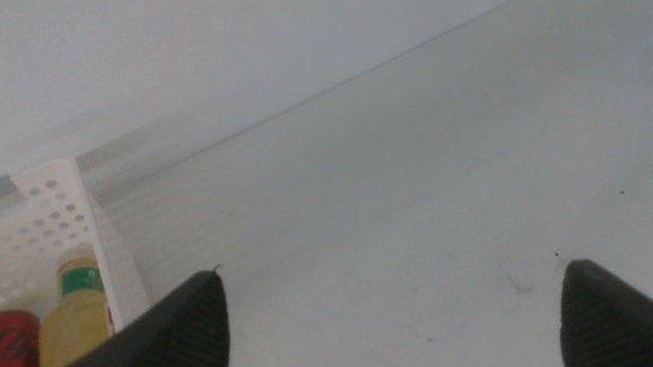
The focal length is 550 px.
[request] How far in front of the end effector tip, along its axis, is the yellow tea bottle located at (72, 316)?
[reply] 28.2 centimeters
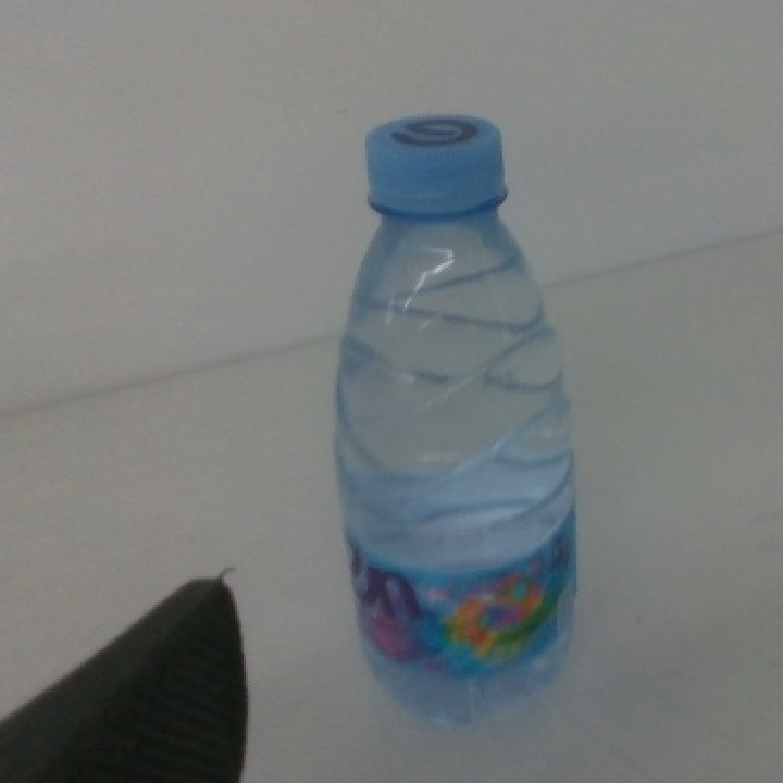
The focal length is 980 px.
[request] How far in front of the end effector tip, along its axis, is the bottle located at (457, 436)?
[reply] 11.4 centimeters
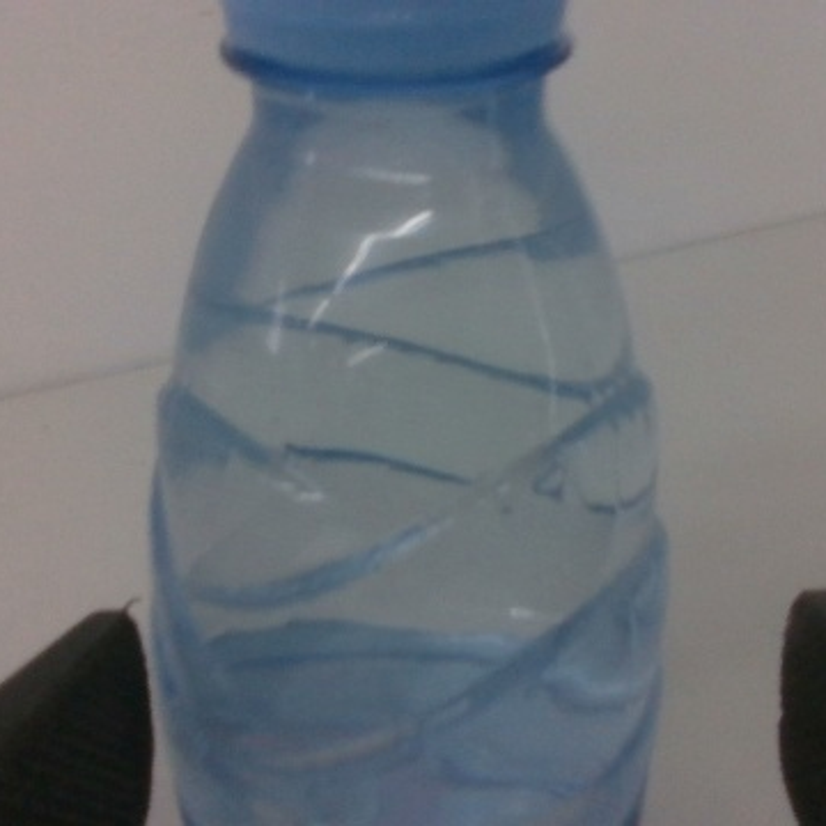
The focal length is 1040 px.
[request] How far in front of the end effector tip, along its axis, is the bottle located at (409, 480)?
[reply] 16.9 centimeters
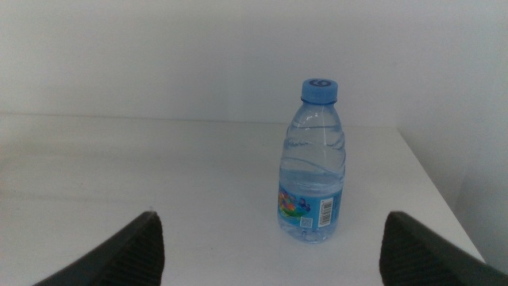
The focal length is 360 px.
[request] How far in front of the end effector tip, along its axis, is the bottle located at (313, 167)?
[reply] 21.3 centimeters
